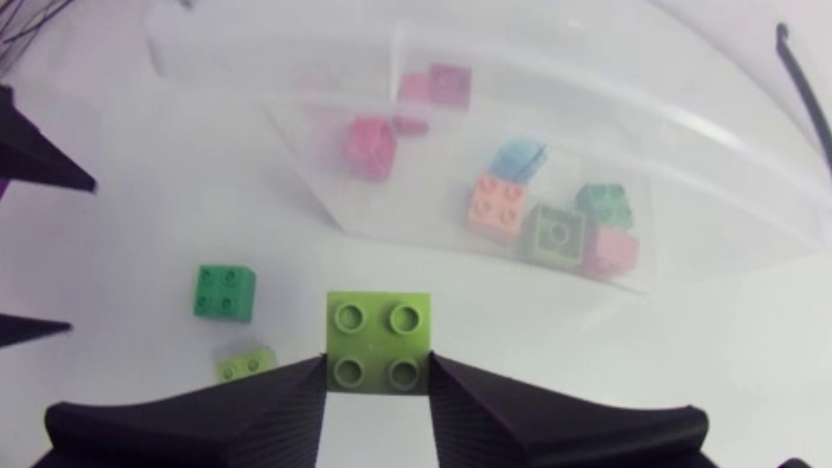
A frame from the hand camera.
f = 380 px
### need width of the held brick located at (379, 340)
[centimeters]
roughly 2.9 centimeters

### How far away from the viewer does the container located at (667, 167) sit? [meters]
roughly 0.075 meters

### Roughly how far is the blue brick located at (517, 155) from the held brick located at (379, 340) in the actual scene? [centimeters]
roughly 6.6 centimeters

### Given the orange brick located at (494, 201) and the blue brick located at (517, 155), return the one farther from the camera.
the orange brick

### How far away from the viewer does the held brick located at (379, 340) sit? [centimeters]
roughly 10.6 centimeters

